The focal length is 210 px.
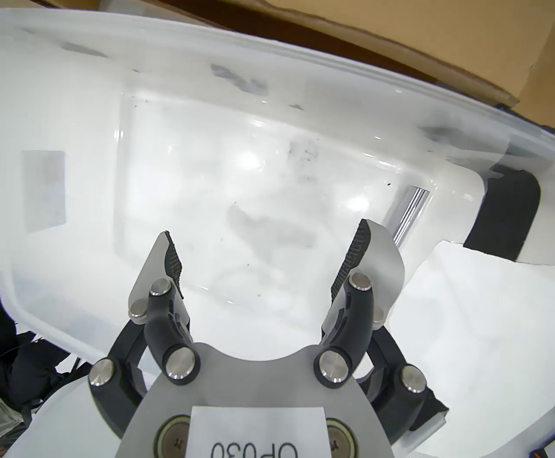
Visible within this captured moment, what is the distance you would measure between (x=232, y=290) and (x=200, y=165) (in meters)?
0.13

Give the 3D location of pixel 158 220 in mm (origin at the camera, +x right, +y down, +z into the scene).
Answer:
(-106, -4, 210)

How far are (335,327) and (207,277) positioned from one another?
0.17 metres

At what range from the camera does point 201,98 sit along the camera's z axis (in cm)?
16.3

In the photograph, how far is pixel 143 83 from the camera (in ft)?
0.56

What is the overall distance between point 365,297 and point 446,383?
254 mm

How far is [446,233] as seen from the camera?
0.528 ft

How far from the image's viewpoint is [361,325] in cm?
6.9

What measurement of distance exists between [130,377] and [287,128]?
0.17 meters

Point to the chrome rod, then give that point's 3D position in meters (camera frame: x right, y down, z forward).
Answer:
(410, 211), at (0.116, -0.010, 0.160)

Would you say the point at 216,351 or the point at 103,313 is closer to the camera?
the point at 216,351

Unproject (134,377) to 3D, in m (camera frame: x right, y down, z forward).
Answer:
(-0.047, 0.055, 0.074)

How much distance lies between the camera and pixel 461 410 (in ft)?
0.71

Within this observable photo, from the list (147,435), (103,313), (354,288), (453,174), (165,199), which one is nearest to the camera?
(147,435)

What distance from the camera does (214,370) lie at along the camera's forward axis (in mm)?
59

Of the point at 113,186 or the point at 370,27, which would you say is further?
the point at 113,186

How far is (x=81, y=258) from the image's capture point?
245mm

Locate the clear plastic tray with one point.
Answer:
(260,87)

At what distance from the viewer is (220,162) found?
0.589 feet
